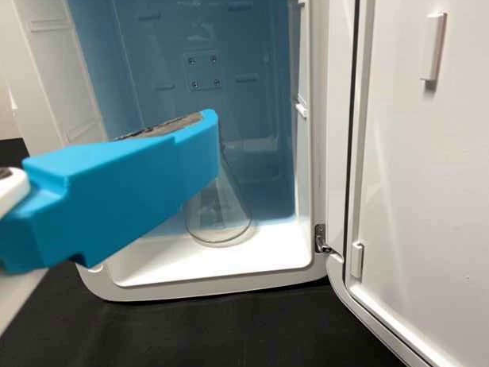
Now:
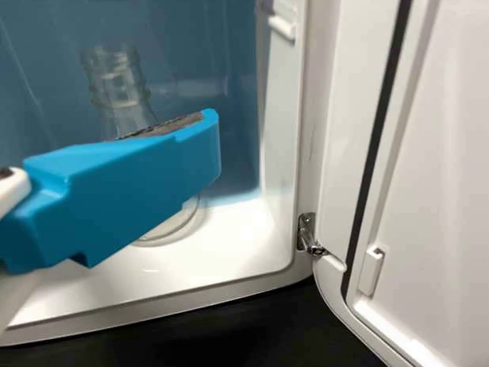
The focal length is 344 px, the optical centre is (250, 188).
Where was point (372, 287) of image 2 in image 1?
[359, 272]
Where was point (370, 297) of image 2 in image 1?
[360, 281]
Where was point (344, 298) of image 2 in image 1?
[344, 283]
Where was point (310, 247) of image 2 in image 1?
[322, 247]
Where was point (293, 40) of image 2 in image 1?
[305, 117]
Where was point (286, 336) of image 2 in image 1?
[305, 313]
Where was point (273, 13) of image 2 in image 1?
[297, 102]
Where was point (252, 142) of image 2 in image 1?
[291, 181]
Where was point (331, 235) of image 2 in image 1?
[333, 237]
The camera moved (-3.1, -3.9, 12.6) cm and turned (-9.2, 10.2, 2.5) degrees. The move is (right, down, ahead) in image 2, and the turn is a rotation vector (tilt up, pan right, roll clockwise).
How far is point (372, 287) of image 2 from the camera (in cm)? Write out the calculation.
In image 1: (359, 272)
Lens distortion: small
With the camera's turn undone = (359, 272) rotated by (9.2, -10.2, -2.5) degrees = (295, 210)
Disparity in x = 295 - 372 = -77 px
Pixels from centre = 295 - 250 = 45 px
Depth = (focal length * move right - pixels from centre * move ahead) / disparity = (344 * (-3.1) - 45 * 12.6) / (-77) = (-1066.4 - 567) / (-77) = -1633.4 / (-77) = 21.2 cm
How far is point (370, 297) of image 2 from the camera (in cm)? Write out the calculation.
In image 1: (360, 281)
Lens distortion: small
With the camera's turn undone = (360, 281) rotated by (9.2, -10.2, -2.5) degrees = (296, 218)
Disparity in y = 218 - 297 = -79 px
Pixels from centre = 218 - 188 = 30 px
Depth = (focal length * move down - pixels from centre * move ahead) / disparity = (344 * (-3.9) - 30 * 12.6) / (-79) = (-1341.6 - 378) / (-79) = -1719.6 / (-79) = 21.8 cm
